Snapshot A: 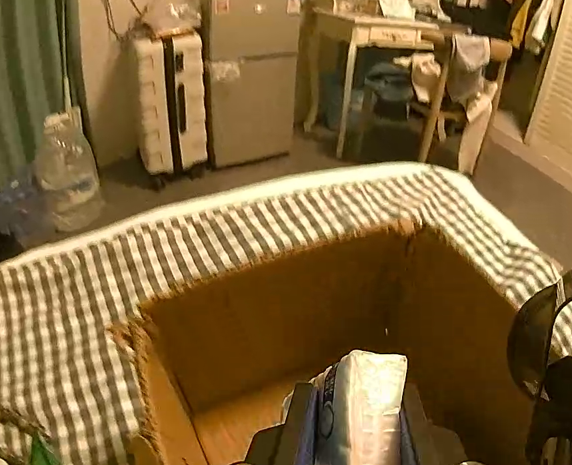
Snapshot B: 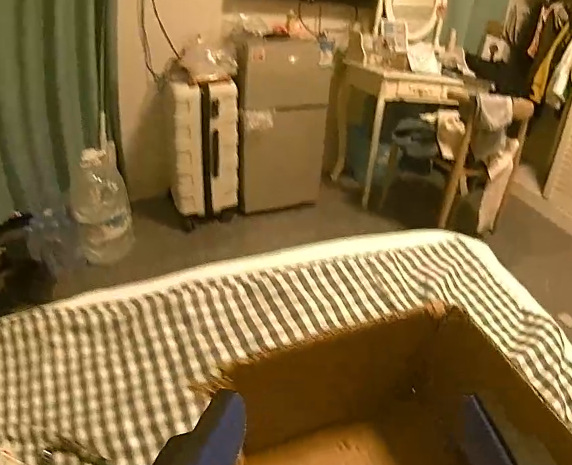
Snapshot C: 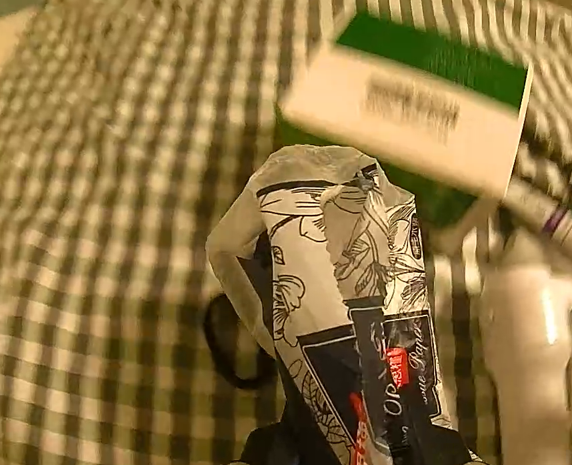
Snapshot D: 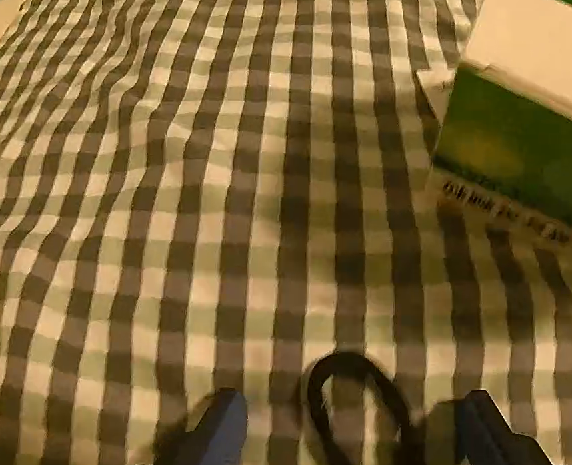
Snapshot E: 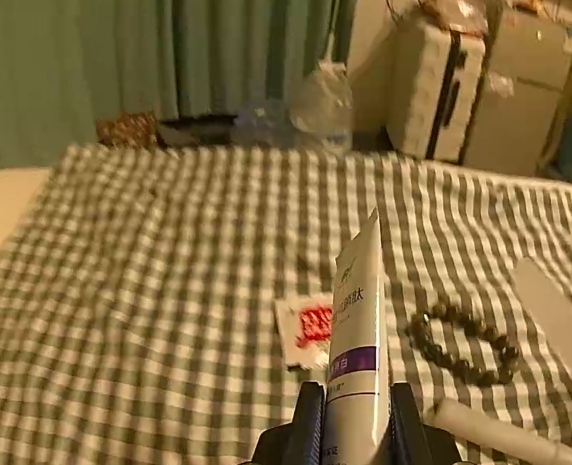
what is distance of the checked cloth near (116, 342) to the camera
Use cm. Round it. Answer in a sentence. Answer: The checked cloth near (116, 342) is at a depth of 27 cm.
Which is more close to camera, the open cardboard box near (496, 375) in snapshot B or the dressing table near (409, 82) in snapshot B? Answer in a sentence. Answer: Of the open cardboard box near (496, 375) in snapshot B and the dressing table near (409, 82) in snapshot B, the lower depth value goes to the open cardboard box.
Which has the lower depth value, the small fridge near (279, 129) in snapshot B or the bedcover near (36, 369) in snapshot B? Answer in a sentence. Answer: Of the small fridge near (279, 129) in snapshot B and the bedcover near (36, 369) in snapshot B, nearest the camera position is the bedcover.
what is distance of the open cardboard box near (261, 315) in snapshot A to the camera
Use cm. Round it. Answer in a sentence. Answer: From the lens, the open cardboard box near (261, 315) in snapshot A is about 29 cm away.
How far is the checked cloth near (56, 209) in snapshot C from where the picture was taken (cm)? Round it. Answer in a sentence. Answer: The distance from the camera to the checked cloth near (56, 209) in snapshot C is 23 cm.
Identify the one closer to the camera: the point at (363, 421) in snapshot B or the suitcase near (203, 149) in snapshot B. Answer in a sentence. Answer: Between the point at (363, 421) in snapshot B and the suitcase near (203, 149) in snapshot B, the lens is nearest to the point at (363, 421) in snapshot B.
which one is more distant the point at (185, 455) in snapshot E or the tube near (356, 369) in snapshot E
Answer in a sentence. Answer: Of the point at (185, 455) in snapshot E and the tube near (356, 369) in snapshot E, the one farther from the camera is the point at (185, 455) in snapshot E.
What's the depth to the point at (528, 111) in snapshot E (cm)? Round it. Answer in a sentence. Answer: Seen from the camera, the point at (528, 111) in snapshot E lies at a depth of 153 cm.
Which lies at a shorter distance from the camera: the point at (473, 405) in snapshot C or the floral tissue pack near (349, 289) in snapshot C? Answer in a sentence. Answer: Of the point at (473, 405) in snapshot C and the floral tissue pack near (349, 289) in snapshot C, the one in front from the camera's view is the floral tissue pack near (349, 289) in snapshot C.
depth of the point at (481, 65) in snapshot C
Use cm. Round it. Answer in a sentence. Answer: Relative to the camera, the point at (481, 65) in snapshot C sits at a depth of 17 cm.
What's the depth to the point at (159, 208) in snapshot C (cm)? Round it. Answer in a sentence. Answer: The scene depth at the point at (159, 208) in snapshot C is 23 cm.
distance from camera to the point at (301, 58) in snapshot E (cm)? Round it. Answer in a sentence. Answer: In camera coordinates, the point at (301, 58) in snapshot E has a depth of 189 cm.
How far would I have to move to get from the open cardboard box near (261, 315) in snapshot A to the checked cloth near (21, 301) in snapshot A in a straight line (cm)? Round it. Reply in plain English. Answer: Straight-line distance, the open cardboard box near (261, 315) in snapshot A to the checked cloth near (21, 301) in snapshot A: 32 cm.
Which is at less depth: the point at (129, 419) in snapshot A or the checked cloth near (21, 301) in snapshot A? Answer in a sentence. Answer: Of the point at (129, 419) in snapshot A and the checked cloth near (21, 301) in snapshot A, the camera is closer to the point at (129, 419) in snapshot A.
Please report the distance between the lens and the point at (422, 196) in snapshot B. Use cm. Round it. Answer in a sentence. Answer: The point at (422, 196) in snapshot B lies at roughly 214 cm from the camera.
